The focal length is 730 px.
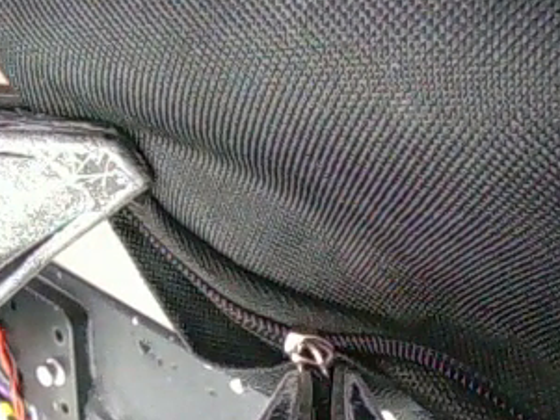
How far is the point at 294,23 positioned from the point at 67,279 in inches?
9.92

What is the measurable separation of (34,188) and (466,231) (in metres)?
0.083

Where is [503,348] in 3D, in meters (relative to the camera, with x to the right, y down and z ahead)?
(0.042, 0.026, 0.132)

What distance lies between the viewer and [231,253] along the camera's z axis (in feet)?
0.514

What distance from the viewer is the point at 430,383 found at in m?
0.141

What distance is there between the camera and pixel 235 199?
0.475 feet

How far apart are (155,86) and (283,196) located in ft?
0.097

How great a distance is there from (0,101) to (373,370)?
92 millimetres

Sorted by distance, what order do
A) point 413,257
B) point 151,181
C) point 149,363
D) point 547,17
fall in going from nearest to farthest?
point 547,17 < point 413,257 < point 151,181 < point 149,363

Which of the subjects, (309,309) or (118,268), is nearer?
(309,309)

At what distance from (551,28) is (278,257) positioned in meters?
0.071

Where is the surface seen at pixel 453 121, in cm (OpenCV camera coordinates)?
(2.6, -1.3, 10.9)

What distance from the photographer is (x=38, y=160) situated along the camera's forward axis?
0.468 ft

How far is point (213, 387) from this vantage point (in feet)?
0.925

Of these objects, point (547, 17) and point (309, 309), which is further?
point (309, 309)

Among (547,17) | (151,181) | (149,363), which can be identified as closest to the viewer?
(547,17)

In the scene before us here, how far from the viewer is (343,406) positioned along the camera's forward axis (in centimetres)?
11.8

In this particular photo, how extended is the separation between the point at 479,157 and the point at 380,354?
5.3 cm

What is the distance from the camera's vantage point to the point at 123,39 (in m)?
0.134

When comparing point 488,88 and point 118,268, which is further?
point 118,268

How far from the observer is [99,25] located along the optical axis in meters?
0.136

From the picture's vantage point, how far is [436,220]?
0.391 ft

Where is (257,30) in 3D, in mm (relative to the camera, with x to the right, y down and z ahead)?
(-3, -28, 120)
